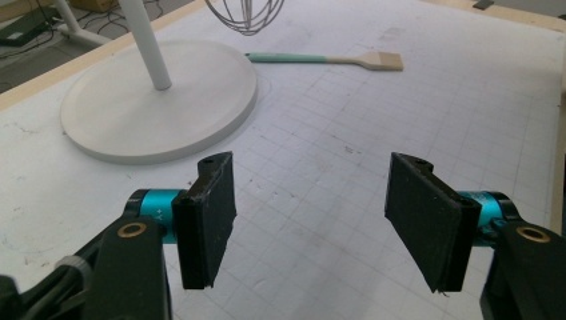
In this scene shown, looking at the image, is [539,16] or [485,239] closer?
[485,239]

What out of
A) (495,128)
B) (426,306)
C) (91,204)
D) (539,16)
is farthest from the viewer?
(539,16)

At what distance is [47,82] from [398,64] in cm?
43.9

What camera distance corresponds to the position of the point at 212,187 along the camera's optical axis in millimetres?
85

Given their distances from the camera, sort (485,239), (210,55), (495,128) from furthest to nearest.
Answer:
1. (210,55)
2. (495,128)
3. (485,239)

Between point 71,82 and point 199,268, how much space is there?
38.0 centimetres

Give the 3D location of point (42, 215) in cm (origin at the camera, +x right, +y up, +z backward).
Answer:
(-19.3, -4.4, -23.0)

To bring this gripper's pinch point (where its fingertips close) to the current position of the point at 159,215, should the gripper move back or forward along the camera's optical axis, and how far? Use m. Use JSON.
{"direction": "back", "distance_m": 0.033}

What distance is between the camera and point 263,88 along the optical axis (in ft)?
1.095

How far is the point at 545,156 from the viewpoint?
26.4 cm

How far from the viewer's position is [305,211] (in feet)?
0.755

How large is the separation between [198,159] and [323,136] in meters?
0.120

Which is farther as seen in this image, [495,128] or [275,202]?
[495,128]

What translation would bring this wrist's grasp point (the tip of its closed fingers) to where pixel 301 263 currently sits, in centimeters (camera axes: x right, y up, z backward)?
(0.3, -6.5, -9.0)

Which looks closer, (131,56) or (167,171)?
(167,171)

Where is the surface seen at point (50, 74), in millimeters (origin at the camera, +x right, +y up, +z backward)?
(-307, 113, -379)

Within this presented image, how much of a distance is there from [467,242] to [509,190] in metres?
0.224

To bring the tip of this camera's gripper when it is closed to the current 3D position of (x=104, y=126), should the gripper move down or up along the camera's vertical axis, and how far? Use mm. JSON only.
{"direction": "up", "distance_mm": 41}

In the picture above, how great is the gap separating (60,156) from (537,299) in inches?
13.25

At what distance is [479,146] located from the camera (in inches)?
10.74

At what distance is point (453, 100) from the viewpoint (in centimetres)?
31.6

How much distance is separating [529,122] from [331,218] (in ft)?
0.784

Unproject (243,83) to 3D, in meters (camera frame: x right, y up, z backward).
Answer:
(-0.044, 0.085, -0.322)

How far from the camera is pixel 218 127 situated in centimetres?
27.8

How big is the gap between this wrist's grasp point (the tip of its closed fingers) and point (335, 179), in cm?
14.1

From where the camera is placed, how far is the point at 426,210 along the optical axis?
8.3 centimetres

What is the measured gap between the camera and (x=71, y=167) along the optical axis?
0.261 m
